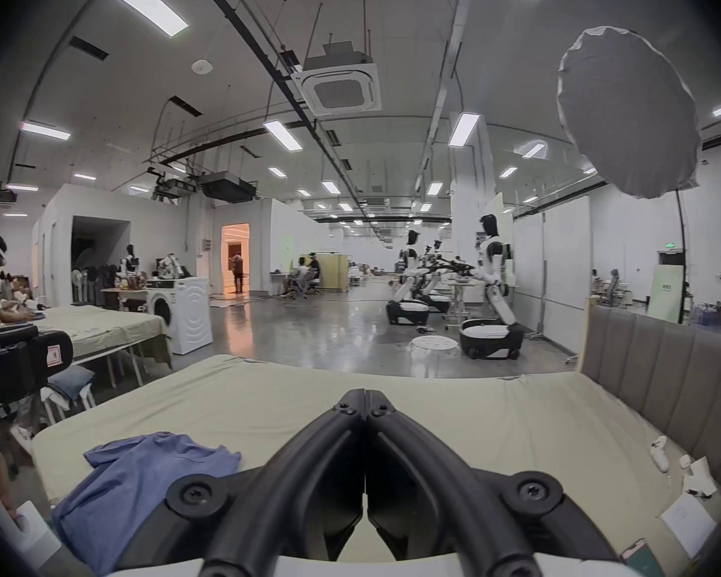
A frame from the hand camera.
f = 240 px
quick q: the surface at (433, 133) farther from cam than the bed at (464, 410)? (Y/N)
Y

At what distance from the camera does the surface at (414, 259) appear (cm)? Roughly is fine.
389 centimeters

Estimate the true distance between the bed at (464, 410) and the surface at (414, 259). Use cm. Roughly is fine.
330 centimeters

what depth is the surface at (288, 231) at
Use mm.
7984 millimeters

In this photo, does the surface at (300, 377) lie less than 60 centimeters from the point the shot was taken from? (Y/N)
N

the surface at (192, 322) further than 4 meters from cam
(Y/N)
N

